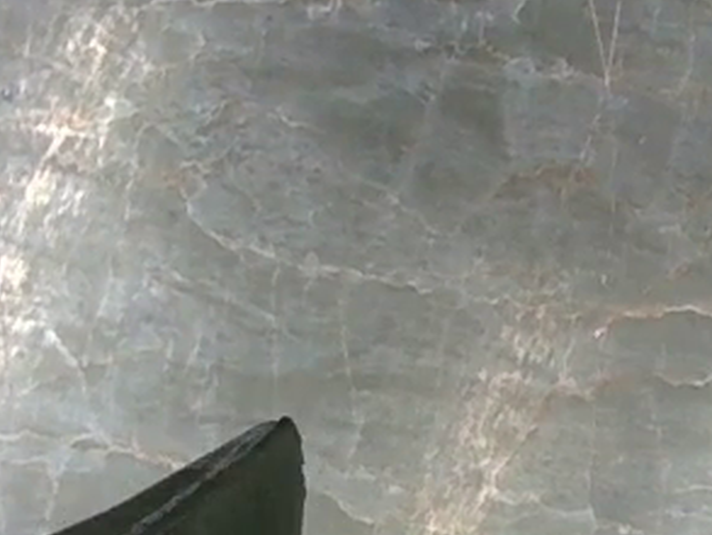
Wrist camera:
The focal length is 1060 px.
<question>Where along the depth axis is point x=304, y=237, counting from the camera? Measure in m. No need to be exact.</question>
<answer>From the lens, point x=304, y=237 is about 0.26 m away.</answer>
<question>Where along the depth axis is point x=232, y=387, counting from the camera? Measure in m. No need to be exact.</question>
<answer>From the lens, point x=232, y=387 is about 0.27 m away.</answer>
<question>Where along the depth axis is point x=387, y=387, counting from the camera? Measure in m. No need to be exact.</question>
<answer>From the lens, point x=387, y=387 is about 0.27 m away.</answer>
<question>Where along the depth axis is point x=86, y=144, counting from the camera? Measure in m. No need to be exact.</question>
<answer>From the lens, point x=86, y=144 is about 0.25 m away.</answer>
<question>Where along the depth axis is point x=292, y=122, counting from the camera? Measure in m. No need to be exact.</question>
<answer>From the lens, point x=292, y=122 is about 0.26 m away.</answer>
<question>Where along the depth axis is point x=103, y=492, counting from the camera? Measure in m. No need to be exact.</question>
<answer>From the lens, point x=103, y=492 is about 0.27 m away.</answer>
